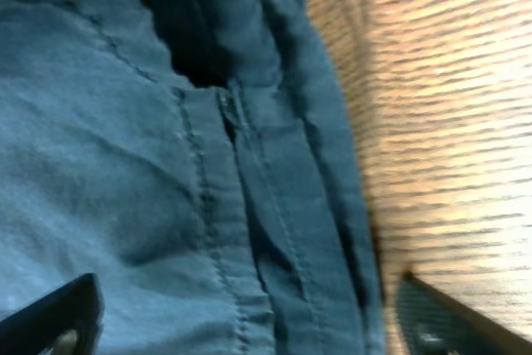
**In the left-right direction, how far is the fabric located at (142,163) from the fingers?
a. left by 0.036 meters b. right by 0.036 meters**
a

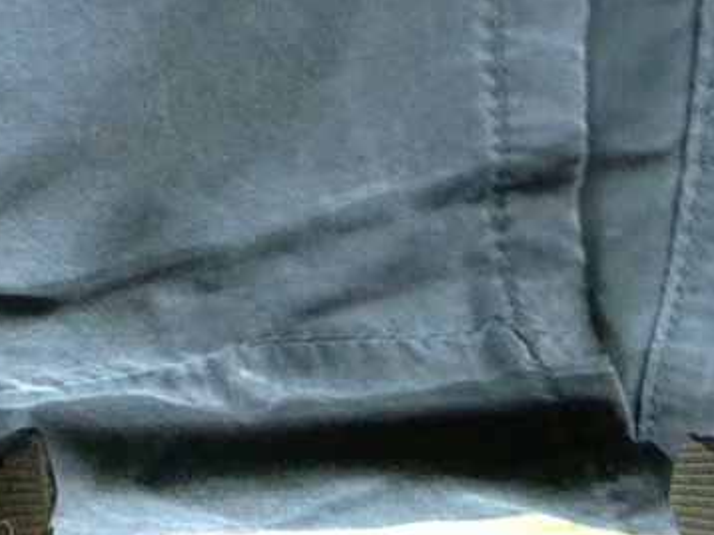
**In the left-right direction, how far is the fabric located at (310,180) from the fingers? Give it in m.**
left by 0.011 meters

